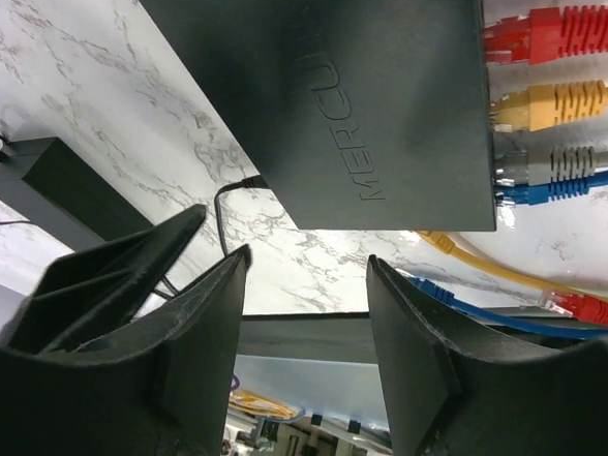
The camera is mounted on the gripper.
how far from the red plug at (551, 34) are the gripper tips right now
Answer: 10.5 cm
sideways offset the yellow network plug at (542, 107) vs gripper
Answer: 7.9 cm to the right
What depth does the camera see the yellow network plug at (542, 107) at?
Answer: 13.3 cm
